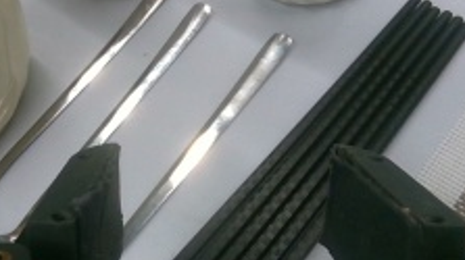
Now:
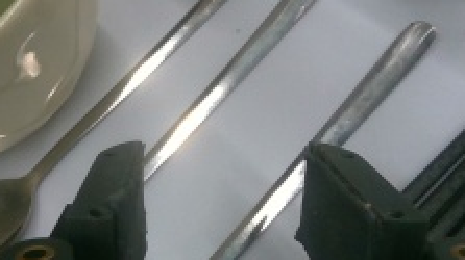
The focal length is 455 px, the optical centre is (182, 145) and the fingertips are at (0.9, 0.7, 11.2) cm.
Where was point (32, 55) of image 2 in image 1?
out of view
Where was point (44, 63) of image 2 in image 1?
out of view
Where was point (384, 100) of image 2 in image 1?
[255, 95]
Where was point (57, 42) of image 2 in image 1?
out of view
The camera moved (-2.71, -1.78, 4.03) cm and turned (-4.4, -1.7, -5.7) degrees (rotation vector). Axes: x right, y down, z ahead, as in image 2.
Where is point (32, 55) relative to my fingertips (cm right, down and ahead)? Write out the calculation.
In image 1: out of view, so can't triangulate
Depth by eye ≈ 11.9 cm
Right of the camera = (x − centre x) × depth ÷ focal length = (32 − 182) × 11.9 ÷ 455 = -3.9 cm
Down from the camera = (y − centre y) × depth ÷ focal length = (55 − 145) × 11.9 ÷ 455 = -2.4 cm
Offset = (right, down, depth) − fingertips = (-3.9, -2.4, 11.9) − (0.9, 0.7, 11.2) = (-4.8, -3.1, 0.7) cm
Would closing now pinch that exact spot? no
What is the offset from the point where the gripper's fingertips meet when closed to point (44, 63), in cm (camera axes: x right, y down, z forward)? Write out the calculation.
In image 1: out of view, so can't triangulate
Depth by eye ≈ 12.7 cm
Right of the camera = (x − centre x) × depth ÷ focal length = (44 − 182) × 12.7 ÷ 455 = -3.9 cm
Down from the camera = (y − centre y) × depth ÷ focal length = (63 − 145) × 12.7 ÷ 455 = -2.3 cm
Offset = (right, down, depth) − fingertips = (-3.9, -2.3, 12.7) − (0.9, 0.7, 11.2) = (-4.8, -3.0, 1.5) cm
Would closing now pinch that exact spot? no
